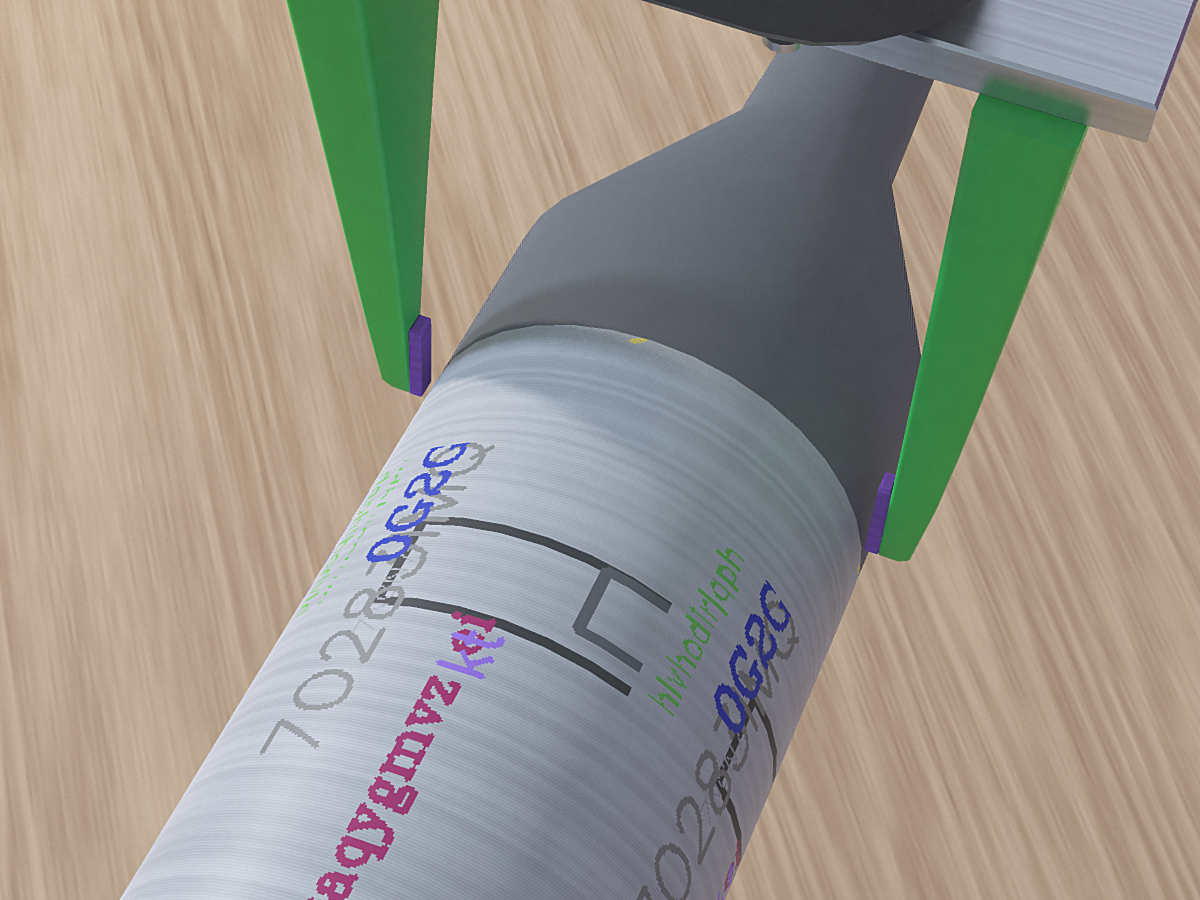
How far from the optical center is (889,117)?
0.423 metres

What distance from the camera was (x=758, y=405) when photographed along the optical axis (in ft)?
1.131

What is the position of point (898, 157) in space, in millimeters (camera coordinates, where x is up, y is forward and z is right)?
(54, 426, 55)

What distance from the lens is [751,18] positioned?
0.864ft

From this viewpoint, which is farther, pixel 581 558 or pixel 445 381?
pixel 445 381

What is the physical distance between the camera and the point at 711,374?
34.4 centimetres

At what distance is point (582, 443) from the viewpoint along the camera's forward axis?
333 mm

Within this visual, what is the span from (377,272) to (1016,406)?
0.253 m

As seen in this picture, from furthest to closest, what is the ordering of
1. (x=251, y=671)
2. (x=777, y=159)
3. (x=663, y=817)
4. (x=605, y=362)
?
1. (x=251, y=671)
2. (x=777, y=159)
3. (x=605, y=362)
4. (x=663, y=817)

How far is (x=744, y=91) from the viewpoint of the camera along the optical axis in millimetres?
623

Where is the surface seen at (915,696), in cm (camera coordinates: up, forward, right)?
(-5.5, 51.6, 7.1)

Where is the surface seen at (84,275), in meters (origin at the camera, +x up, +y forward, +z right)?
(0.044, 0.578, -0.130)

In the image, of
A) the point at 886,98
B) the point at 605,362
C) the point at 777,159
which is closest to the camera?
the point at 605,362

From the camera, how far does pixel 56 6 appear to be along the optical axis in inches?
24.94

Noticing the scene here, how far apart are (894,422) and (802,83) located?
80mm

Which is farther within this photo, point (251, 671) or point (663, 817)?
point (251, 671)

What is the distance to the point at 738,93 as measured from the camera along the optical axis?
0.623 meters

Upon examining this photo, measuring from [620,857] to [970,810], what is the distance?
21.5 cm

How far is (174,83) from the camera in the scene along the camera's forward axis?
2.027ft

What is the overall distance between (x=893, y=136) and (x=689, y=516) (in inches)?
4.82

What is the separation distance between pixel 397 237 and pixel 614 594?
0.219 feet

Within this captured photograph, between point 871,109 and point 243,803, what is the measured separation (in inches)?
7.41

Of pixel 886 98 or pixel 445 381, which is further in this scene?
pixel 886 98
